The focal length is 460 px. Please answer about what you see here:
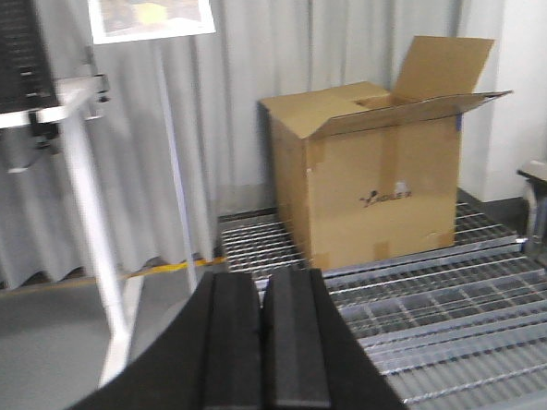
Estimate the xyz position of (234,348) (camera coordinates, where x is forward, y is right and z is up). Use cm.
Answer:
(8.7, -0.7, -2.7)

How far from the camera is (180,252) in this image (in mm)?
1946

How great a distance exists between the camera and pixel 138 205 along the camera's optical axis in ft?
6.141

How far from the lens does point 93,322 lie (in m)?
1.654

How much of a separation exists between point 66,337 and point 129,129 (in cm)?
78.2

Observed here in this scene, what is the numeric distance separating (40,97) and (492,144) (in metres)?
1.731

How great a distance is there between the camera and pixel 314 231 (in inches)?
54.83

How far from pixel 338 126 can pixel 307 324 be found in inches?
45.22

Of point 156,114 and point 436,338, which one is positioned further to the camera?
point 156,114

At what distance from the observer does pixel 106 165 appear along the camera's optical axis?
1.736 meters

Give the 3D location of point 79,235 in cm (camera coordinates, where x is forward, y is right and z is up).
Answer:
(183.7, -78.1, -12.4)

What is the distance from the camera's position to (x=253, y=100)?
185.3 cm

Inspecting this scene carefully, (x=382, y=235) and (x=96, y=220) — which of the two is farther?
(x=382, y=235)

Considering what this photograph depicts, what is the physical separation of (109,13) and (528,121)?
1.693 meters

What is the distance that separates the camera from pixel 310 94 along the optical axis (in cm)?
182.4

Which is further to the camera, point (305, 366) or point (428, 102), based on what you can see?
point (428, 102)

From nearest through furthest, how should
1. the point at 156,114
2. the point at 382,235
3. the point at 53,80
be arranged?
the point at 53,80
the point at 382,235
the point at 156,114

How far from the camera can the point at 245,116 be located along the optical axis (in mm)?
1879

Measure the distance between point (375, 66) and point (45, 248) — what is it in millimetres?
1531

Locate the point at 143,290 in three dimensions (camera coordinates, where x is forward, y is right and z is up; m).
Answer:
(1.821, -0.516, -0.339)

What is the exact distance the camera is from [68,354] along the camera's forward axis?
1.512 meters

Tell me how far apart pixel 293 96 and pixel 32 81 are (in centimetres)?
106.4

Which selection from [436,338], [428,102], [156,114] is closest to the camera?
[428,102]
